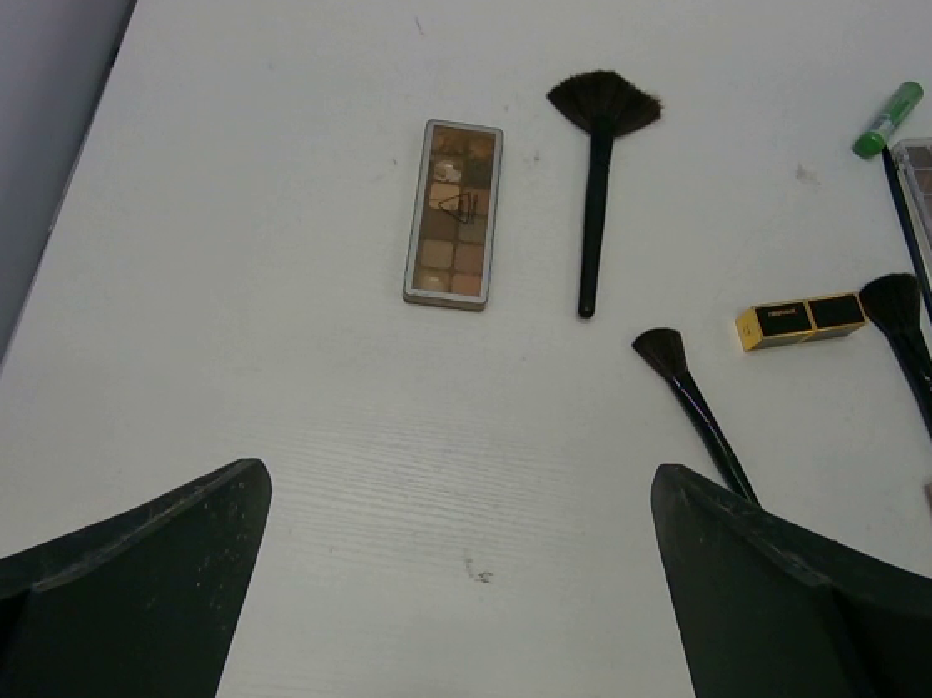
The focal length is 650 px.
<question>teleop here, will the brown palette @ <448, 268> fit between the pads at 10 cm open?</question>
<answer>yes</answer>
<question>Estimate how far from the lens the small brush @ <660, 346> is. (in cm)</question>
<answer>39.5 cm</answer>
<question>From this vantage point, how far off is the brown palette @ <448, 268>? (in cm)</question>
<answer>40.0 cm</answer>
